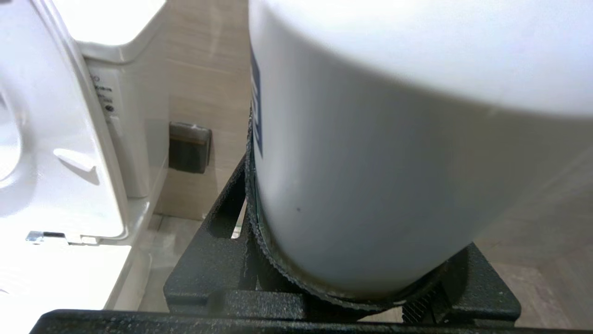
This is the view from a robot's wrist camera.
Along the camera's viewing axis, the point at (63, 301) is 411mm out.
